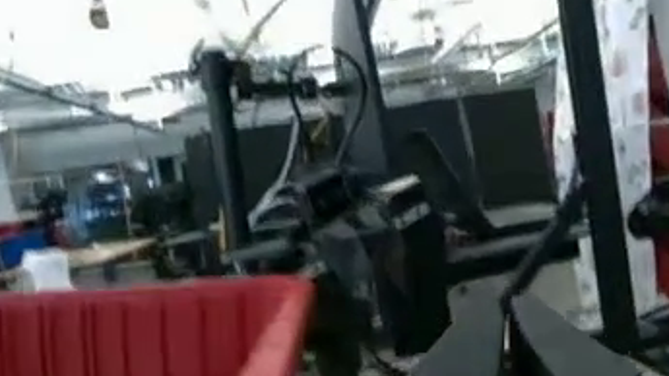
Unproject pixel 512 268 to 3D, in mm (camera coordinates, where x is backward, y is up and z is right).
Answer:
(-1320, -175, 388)

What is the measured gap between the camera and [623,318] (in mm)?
746

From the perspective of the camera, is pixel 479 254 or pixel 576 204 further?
pixel 479 254

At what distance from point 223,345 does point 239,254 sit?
650 mm

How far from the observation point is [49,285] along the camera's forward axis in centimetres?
70.0

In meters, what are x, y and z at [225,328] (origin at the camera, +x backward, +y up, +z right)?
(-0.591, -0.128, -0.096)

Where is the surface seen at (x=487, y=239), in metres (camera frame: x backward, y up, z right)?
(-1.378, -0.116, 0.345)

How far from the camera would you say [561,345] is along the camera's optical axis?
0.258 feet

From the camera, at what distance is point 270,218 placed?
4.372 ft

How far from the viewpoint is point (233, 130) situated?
1308mm

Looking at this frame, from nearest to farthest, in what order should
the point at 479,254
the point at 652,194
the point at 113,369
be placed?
the point at 113,369, the point at 652,194, the point at 479,254

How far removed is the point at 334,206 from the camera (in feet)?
2.133

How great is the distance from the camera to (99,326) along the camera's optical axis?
23.59 inches

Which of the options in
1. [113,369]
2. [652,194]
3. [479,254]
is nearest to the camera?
[113,369]

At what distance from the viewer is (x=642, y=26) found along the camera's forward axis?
231.5 centimetres

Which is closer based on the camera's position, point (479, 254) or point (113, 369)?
point (113, 369)

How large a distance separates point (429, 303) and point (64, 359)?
81.3 cm

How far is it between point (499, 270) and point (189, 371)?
2.890ft

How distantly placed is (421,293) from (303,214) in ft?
2.233

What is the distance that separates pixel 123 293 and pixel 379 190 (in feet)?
0.843

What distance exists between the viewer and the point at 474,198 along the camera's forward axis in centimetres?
139.0

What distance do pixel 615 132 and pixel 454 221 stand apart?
1464 millimetres
